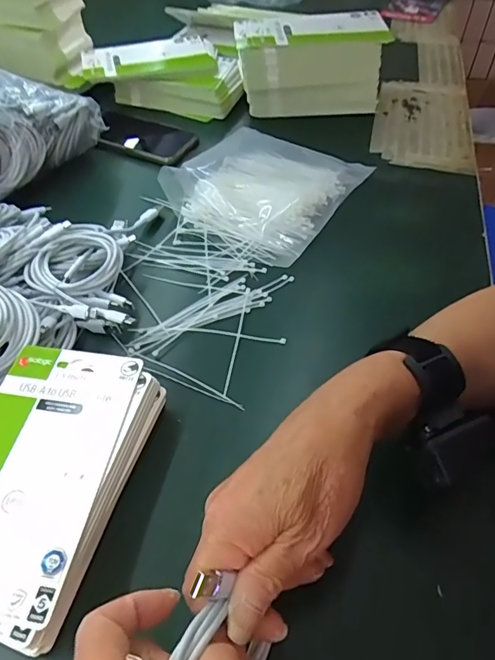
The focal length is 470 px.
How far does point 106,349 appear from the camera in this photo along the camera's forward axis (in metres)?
0.429

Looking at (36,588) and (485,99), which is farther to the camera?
(485,99)

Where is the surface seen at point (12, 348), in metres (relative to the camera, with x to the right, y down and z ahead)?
(-0.186, 0.014, 0.374)

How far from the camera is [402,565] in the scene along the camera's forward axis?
331mm

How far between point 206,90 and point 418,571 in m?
0.581

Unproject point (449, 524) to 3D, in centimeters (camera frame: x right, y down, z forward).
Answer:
(14.2, 13.6, 33.1)

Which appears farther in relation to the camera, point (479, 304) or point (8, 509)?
point (479, 304)

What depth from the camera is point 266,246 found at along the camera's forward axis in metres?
0.490

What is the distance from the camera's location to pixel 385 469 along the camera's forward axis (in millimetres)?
340

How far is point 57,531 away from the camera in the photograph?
0.935 feet

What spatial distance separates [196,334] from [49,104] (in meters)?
0.308

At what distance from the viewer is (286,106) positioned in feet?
2.064

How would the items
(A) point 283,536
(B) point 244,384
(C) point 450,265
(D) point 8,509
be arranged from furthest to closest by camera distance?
(C) point 450,265 → (B) point 244,384 → (D) point 8,509 → (A) point 283,536

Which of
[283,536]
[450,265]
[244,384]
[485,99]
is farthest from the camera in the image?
[485,99]

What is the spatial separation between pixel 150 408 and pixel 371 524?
0.596 feet

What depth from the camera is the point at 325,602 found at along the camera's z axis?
0.316m

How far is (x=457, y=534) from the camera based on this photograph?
1.077 feet

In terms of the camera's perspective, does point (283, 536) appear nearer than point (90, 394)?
Yes

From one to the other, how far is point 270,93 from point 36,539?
564 millimetres

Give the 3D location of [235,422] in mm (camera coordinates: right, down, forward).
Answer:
(-10, 75, 380)

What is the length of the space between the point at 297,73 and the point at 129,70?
227mm

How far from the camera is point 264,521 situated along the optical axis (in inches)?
9.48
